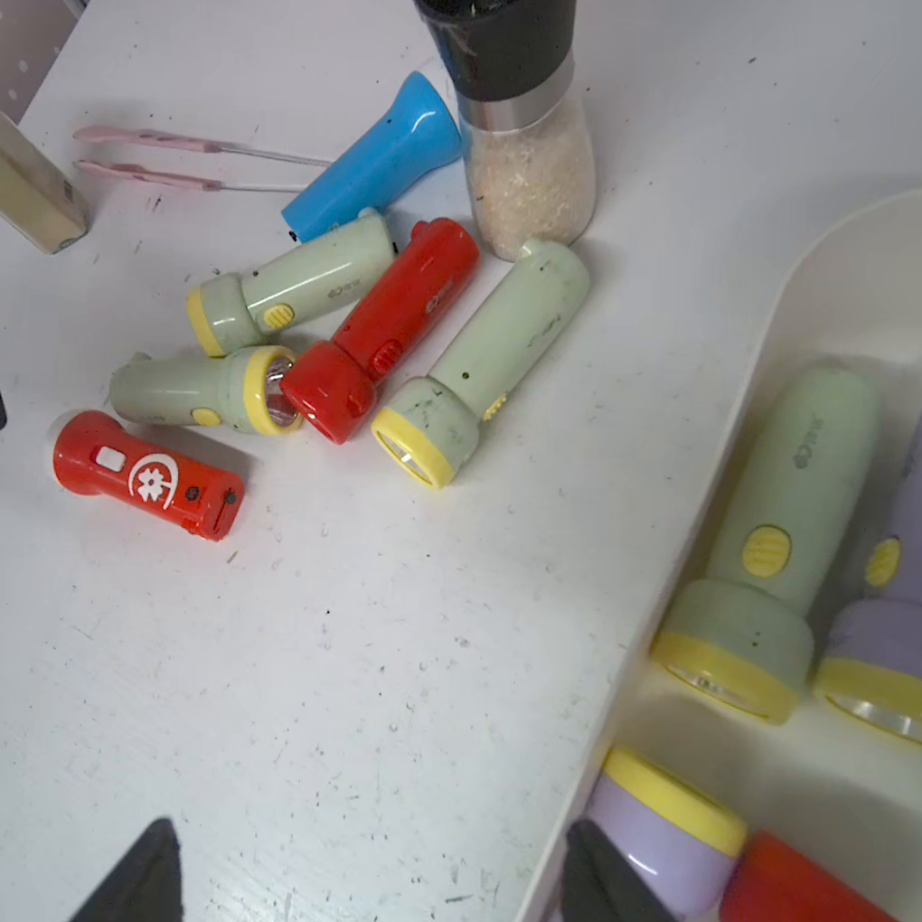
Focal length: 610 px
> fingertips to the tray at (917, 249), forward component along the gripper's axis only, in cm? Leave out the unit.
16.7
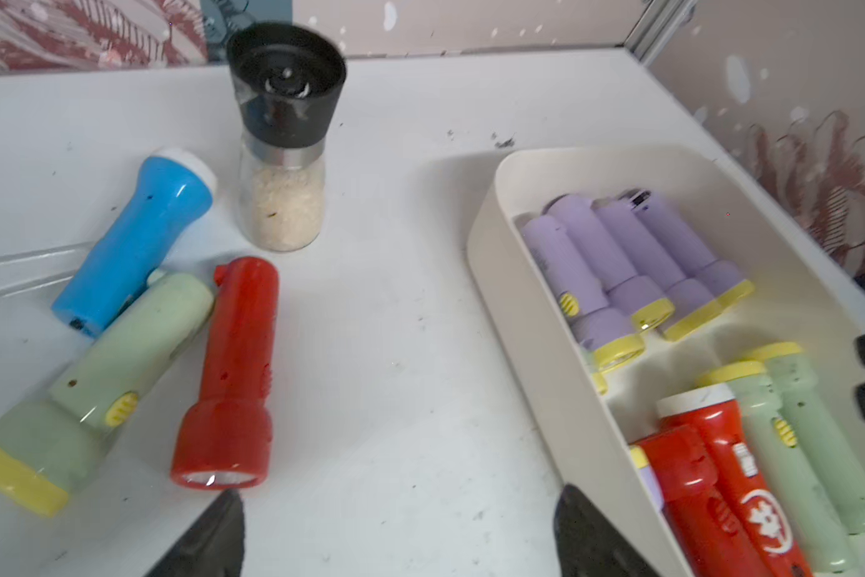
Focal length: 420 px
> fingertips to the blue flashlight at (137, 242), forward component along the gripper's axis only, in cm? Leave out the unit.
16.4
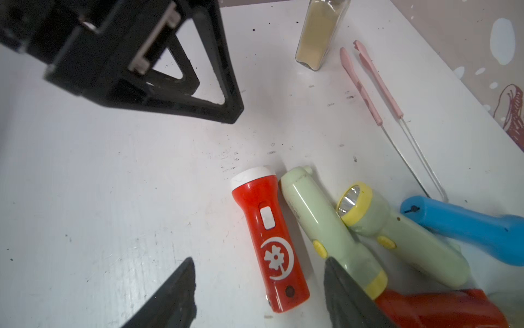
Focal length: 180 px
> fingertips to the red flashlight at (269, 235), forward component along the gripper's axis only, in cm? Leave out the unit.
5.7
